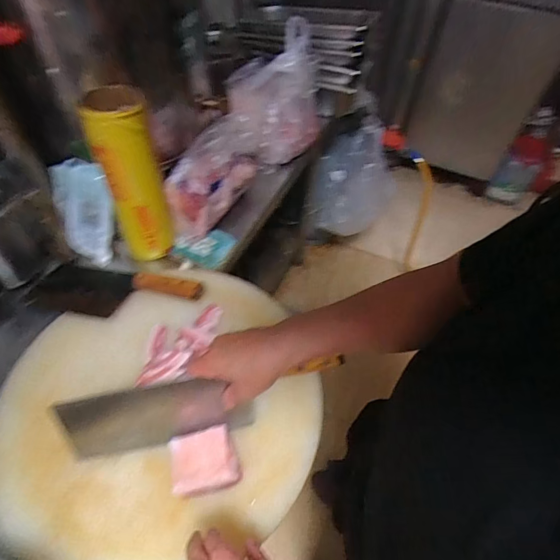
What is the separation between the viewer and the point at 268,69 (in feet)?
2.40

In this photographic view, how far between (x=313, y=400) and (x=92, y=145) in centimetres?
44.4

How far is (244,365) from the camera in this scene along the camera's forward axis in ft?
1.21

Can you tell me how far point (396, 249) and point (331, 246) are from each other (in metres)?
0.42

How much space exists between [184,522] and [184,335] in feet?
0.74

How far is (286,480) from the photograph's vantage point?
0.43 metres

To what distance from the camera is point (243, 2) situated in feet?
4.48

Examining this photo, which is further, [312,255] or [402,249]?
[402,249]

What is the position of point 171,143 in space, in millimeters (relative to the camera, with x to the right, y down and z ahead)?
(-218, -274, 734)

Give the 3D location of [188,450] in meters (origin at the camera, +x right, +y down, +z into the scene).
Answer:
(-0.107, 0.199, 0.427)

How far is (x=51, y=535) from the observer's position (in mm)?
386

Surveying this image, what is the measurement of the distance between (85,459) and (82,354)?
13.6cm

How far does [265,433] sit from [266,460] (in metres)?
0.03

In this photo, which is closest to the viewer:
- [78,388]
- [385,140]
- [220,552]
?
[220,552]

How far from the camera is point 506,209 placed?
200.4cm

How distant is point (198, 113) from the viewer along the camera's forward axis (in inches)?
28.38

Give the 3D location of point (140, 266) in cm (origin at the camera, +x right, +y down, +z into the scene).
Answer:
(-25.6, -2.5, 67.2)

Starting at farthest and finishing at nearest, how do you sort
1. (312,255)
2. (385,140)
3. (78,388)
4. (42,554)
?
(312,255) → (385,140) → (78,388) → (42,554)

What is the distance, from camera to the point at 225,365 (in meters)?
0.38

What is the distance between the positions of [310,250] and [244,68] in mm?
999

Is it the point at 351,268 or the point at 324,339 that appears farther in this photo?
the point at 351,268

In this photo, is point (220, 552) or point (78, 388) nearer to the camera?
point (220, 552)

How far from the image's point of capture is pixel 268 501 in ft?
1.39
